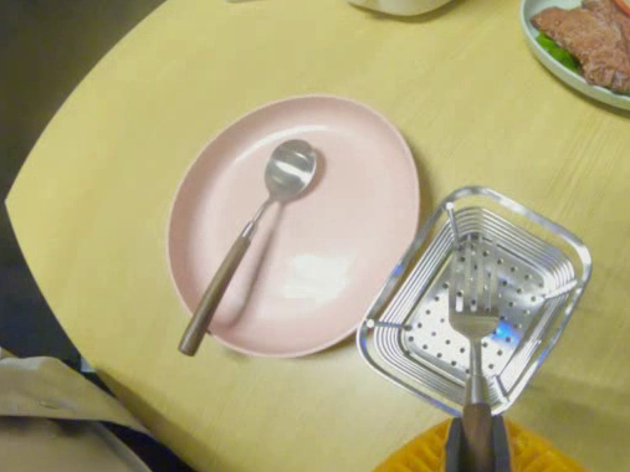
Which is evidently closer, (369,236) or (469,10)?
(369,236)

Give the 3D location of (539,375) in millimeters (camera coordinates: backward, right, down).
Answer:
(-231, 147, 112)

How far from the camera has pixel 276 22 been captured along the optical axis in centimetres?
43.1

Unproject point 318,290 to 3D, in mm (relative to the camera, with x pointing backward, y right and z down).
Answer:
(-302, 2, 45)

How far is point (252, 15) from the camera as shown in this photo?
45.6 centimetres

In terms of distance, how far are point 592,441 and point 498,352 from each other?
109 mm

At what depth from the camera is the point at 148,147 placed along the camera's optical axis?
444 millimetres

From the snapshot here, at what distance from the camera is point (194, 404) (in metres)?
0.333

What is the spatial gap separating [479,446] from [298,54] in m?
0.422

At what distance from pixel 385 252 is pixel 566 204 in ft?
0.457

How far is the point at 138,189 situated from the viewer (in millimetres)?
428

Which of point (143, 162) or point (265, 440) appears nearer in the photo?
point (265, 440)

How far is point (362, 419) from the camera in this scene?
270 mm

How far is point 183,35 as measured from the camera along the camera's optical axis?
0.508 metres

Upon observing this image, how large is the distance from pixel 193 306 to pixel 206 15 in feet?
1.542

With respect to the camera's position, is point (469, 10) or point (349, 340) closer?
point (349, 340)

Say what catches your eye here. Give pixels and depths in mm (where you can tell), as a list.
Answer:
- wire cutlery holder (551, 239)
- pink plate (338, 249): 303 mm
- spoon (252, 230): 328 mm
- fork (474, 329)

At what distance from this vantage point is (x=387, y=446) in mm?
258
